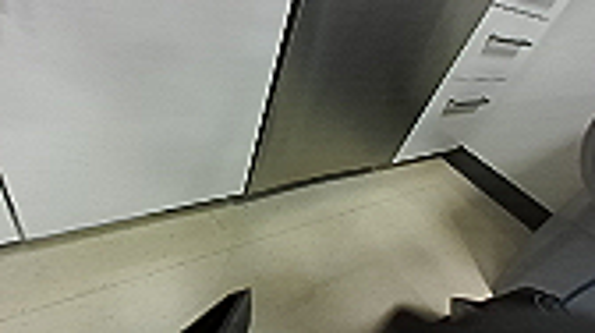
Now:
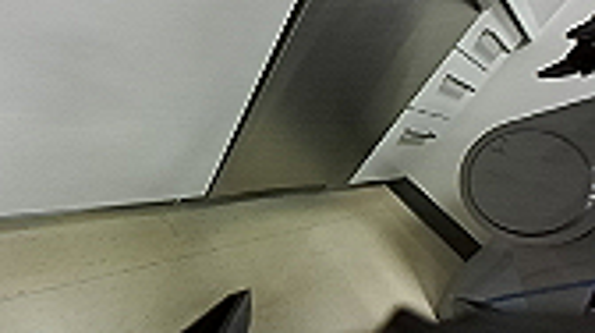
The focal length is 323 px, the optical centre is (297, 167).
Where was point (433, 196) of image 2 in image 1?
[493, 164]
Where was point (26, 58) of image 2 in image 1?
[68, 105]
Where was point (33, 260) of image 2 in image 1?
[111, 259]
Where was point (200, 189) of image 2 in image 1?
[235, 187]
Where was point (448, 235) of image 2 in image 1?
[514, 206]
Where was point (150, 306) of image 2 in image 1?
[204, 293]
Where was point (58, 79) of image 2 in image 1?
[96, 117]
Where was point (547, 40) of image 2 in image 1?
out of view
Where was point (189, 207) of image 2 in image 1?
[235, 202]
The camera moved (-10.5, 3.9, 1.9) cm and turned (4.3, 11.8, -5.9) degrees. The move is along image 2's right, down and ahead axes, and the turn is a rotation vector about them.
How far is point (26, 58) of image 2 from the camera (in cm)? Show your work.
Same point in image 1: (68, 105)
Lens distortion: small
With the camera's turn undone = (68, 105) rotated by (-4.3, -11.8, 5.9) degrees = (-37, 89)
Parallax in x = -37 - 26 = -63 px
Pixels from centre = -37 - 297 = -334 px
Depth = (focal length * move right - pixels from centre * move ahead) / parallax = (323 * (-10.5) - (-334) * 1.9) / (-63) = (-3391.5 - (-634.6)) / (-63) = -2756.9 / (-63) = 43.8 cm
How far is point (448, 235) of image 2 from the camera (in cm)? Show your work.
Same point in image 1: (514, 206)
Lens distortion: small
With the camera's turn undone = (514, 206) rotated by (-4.3, -11.8, 5.9) degrees = (425, 243)
Parallax in x = 425 - 448 = -23 px
Pixels from centre = 425 - 297 = 128 px
Depth = (focal length * move right - pixels from centre * move ahead) / parallax = (323 * (-10.5) - 128 * 1.9) / (-23) = (-3391.5 - 243.2) / (-23) = -3634.7 / (-23) = 158.0 cm
